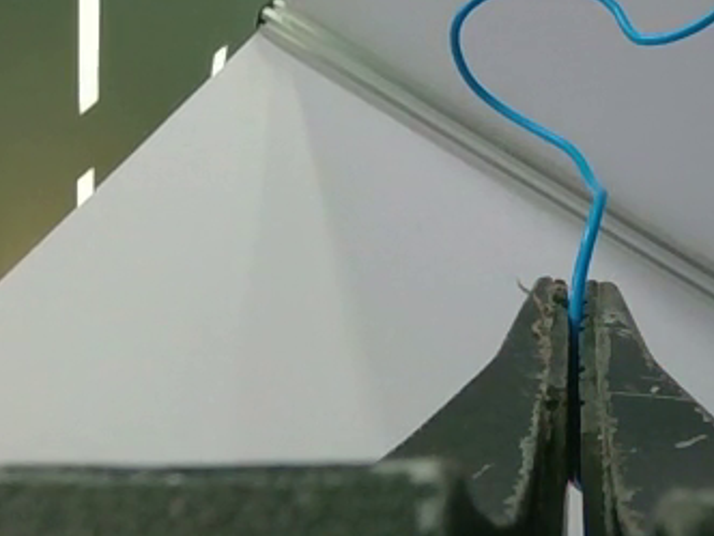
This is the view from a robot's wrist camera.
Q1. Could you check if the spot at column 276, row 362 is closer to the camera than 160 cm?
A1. yep

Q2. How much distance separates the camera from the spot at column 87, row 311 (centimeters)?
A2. 84.9 cm

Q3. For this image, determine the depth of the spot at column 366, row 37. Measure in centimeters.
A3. 99.7 cm

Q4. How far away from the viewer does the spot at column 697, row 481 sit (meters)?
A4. 0.072 m

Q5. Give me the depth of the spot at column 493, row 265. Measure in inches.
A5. 37.3 in

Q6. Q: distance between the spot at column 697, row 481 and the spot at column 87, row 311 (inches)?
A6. 32.0 in

